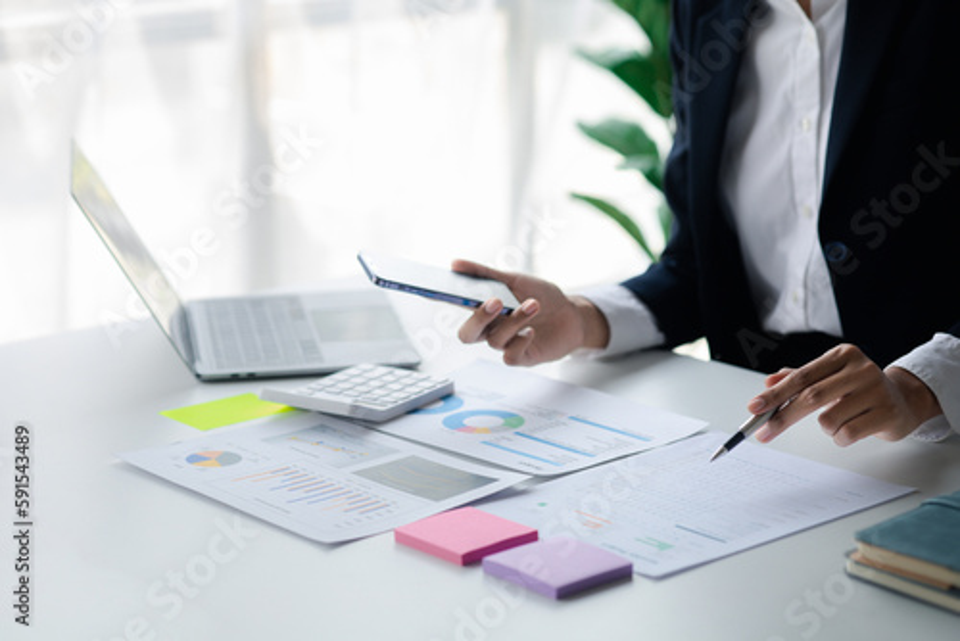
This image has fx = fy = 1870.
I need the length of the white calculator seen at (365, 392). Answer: 0.15 m
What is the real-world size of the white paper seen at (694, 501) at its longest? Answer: 0.28 m
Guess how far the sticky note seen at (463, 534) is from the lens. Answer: 1.20 m
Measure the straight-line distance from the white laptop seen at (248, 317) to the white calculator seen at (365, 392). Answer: 0.26 m
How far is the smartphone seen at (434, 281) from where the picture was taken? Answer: 1.48 m
